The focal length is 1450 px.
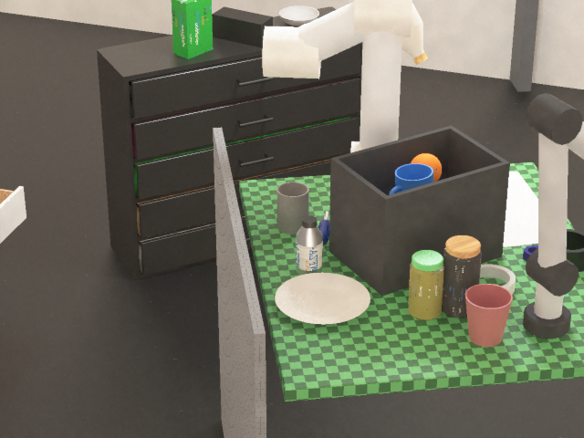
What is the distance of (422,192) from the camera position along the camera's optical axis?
281.7 cm

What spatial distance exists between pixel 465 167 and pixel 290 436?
0.935 meters

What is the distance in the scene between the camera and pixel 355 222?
9.523ft

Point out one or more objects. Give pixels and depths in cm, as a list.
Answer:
- jar (460, 273): 275.9 cm
- screwdriver (325, 228): 306.9 cm

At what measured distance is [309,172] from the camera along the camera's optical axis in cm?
432.7

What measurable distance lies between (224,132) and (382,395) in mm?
908

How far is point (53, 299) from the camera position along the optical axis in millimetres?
4141

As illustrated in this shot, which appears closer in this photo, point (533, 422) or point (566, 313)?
point (566, 313)

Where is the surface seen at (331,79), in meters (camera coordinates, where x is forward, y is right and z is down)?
(4.227, 0.116, -0.407)

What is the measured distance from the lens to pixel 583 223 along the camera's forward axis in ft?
14.854

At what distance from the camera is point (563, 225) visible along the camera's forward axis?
8.692 feet

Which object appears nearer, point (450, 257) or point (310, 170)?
point (450, 257)

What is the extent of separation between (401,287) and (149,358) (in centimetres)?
118.1

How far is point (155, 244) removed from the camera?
4193 millimetres

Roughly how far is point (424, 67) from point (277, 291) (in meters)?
2.848

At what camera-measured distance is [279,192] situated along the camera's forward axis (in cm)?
310.1

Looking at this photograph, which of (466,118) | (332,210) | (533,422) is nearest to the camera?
(332,210)

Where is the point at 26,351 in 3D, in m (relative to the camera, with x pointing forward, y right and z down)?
(3.915, -0.720, 0.359)
